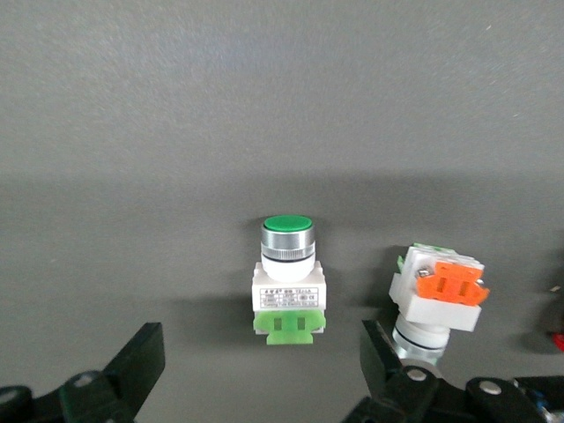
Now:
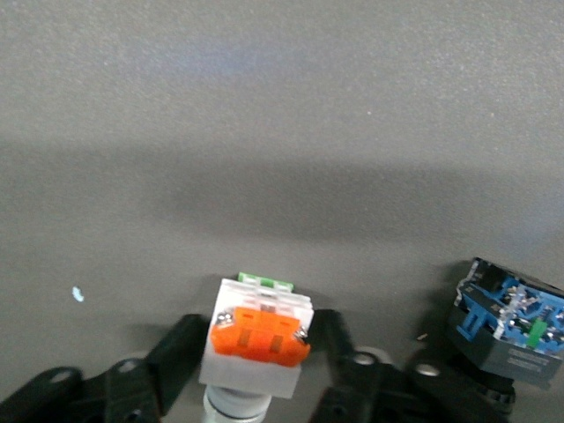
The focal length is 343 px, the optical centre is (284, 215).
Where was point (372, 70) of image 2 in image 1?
[519, 84]
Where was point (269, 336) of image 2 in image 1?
[459, 282]
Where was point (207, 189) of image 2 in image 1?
[394, 181]
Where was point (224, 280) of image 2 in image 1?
[410, 247]
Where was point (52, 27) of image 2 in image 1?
[296, 75]
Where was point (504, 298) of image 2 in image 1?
out of view
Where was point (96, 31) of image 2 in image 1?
[325, 74]
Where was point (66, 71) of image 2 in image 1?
[302, 104]
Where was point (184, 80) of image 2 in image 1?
[383, 103]
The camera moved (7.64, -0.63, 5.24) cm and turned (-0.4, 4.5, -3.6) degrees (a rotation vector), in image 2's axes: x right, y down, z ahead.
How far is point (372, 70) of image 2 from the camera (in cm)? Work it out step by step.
Same point in image 1: (519, 84)
Lens distortion: small
With the camera's turn undone = (519, 84) rotated by (0.4, -4.5, 3.6) degrees = (489, 101)
Disparity in x = 489 − 372 = 117 px
Pixels from centre = 489 − 284 = 205 px
Depth = (focal length × move right − pixels from centre × move ahead) / disparity = (343 × 7.64 − 205 × 5.24) / 117 = (2620.52 − 1074.2) / 117 = 1546.32 / 117 = 13.2 cm
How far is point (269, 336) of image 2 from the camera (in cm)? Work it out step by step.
Same point in image 1: (459, 282)
Lens distortion: small
With the camera's turn undone = (459, 282) rotated by (0.4, -4.5, 3.6) degrees = (422, 287)
Disparity in x = 422 − 269 = 153 px
Pixels from centre = 422 − 284 = 138 px
Depth = (focal length × move right − pixels from centre × move ahead) / disparity = (343 × 7.64 − 138 × 5.24) / 153 = (2620.52 − 723.12) / 153 = 1897.4 / 153 = 12.4 cm
